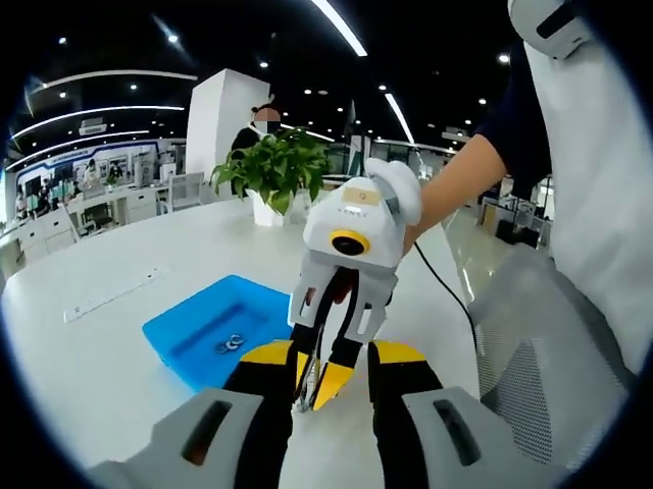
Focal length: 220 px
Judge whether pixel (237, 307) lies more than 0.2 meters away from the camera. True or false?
True
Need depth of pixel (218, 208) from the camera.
Approximately 0.953 meters
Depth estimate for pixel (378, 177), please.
Approximately 0.152 meters
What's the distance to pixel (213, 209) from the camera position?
Approximately 0.924 meters
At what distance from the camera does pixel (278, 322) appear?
Approximately 0.274 meters
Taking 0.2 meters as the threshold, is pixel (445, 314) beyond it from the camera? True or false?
True
